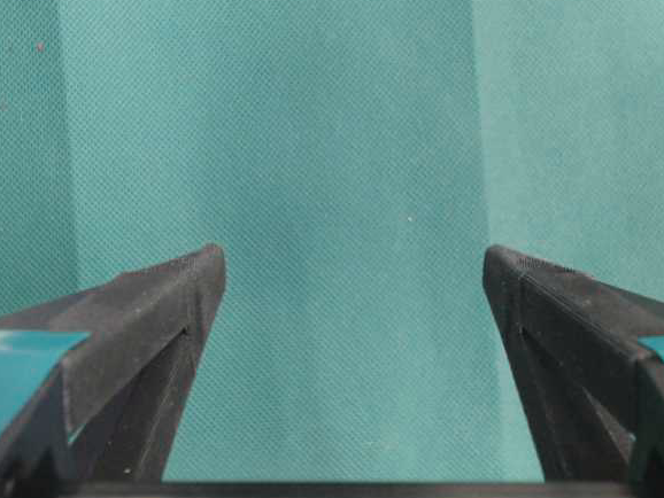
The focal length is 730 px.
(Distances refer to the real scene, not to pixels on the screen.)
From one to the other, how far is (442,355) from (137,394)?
0.359 feet

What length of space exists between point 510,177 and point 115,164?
0.119m

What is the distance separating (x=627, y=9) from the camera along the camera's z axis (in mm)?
225

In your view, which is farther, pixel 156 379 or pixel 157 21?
pixel 157 21

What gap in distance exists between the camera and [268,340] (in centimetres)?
21.9

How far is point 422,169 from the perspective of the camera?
222mm

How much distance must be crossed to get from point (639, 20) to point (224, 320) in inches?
6.21

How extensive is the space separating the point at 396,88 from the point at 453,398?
0.313 feet

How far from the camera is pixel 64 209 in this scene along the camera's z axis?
0.217 m

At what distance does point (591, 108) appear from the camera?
0.735 feet

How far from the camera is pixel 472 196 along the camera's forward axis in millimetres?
222

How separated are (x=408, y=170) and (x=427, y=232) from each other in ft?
0.065

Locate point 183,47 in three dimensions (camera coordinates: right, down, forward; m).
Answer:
(-0.045, -0.061, 0.220)

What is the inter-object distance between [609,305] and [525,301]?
2.2 centimetres

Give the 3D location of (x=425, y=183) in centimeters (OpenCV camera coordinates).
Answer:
(2.8, -2.0, 22.2)

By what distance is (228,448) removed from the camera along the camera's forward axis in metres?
0.217

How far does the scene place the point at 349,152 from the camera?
221 mm

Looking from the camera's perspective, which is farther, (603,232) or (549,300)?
(603,232)

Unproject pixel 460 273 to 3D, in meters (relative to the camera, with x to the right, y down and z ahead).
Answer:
(0.039, 0.007, 0.221)

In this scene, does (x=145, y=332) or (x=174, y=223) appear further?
(x=174, y=223)

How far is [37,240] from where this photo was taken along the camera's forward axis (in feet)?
0.709
